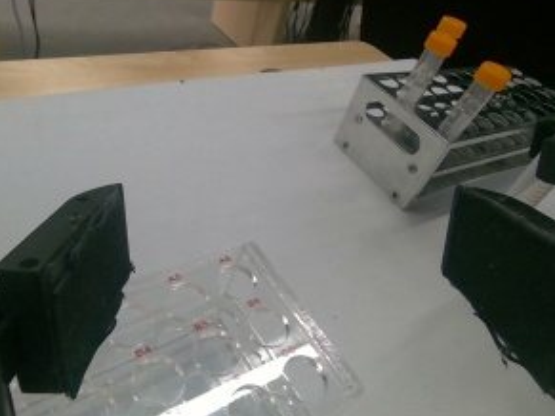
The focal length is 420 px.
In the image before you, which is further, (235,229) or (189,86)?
(189,86)

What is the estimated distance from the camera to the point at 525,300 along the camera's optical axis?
83 millimetres

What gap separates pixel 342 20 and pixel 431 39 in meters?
1.32

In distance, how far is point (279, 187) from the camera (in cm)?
34.2

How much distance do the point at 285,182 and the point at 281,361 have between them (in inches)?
8.13

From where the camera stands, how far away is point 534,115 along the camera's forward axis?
15.73 inches

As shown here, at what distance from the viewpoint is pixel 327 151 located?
15.71 inches

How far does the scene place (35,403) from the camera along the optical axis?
4.89 inches

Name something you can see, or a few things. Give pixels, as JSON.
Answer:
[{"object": "clear plate", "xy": [222, 353]}]

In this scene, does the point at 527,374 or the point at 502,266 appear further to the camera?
the point at 527,374

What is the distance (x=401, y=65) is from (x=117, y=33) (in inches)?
67.13

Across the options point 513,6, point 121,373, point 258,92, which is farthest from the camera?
point 513,6

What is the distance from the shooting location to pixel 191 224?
287mm

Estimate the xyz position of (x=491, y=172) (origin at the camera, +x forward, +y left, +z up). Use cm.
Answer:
(41.6, -20.5, 3.4)

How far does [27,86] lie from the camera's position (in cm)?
37.6

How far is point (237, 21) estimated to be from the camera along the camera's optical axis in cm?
203.4

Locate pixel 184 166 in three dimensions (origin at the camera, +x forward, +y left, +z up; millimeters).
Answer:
(328, 76, 33)

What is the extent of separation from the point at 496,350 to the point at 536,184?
0.12 m
